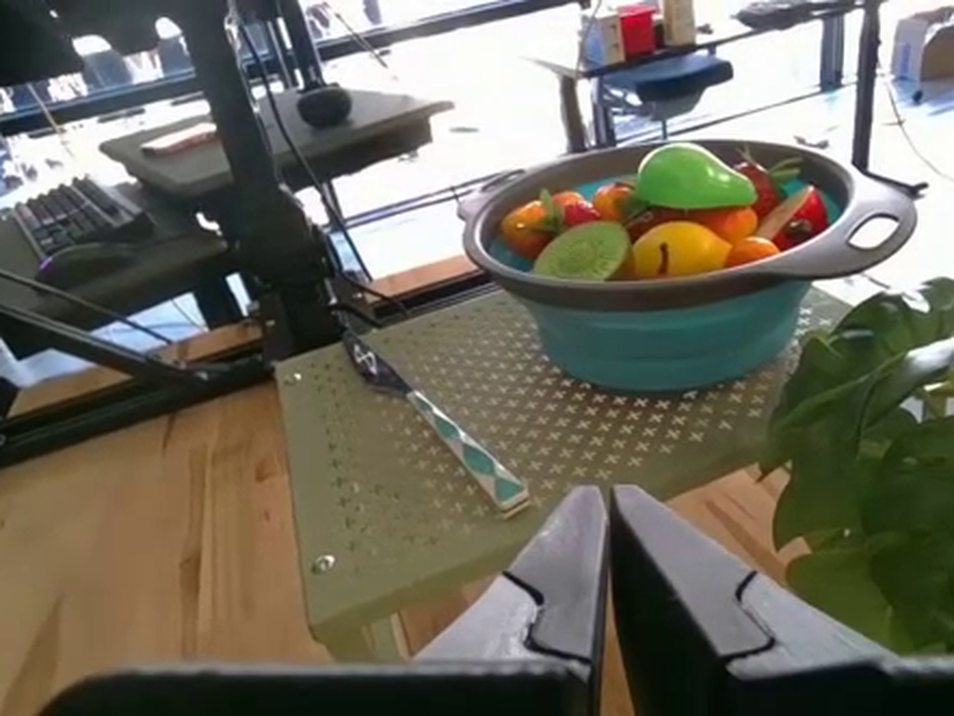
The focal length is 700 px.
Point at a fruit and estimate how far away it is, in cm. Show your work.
Position in the image: (676, 195)
Edge pixels: (637, 176), (743, 176)
Size in pixels = 743 - 637 = 106 px
Physical size: about 5.3 cm
Distance = focal length * physical size / size in pixels = 700 * 5.3 / 106 = 35.0 cm
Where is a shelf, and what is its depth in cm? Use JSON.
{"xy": [386, 520], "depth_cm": 30.8}
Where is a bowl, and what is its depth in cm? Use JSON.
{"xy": [676, 325], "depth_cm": 30.0}
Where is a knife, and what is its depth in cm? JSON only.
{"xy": [451, 435], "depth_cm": 33.8}
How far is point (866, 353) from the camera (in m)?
0.267
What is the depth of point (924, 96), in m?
3.991
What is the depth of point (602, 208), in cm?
38.2
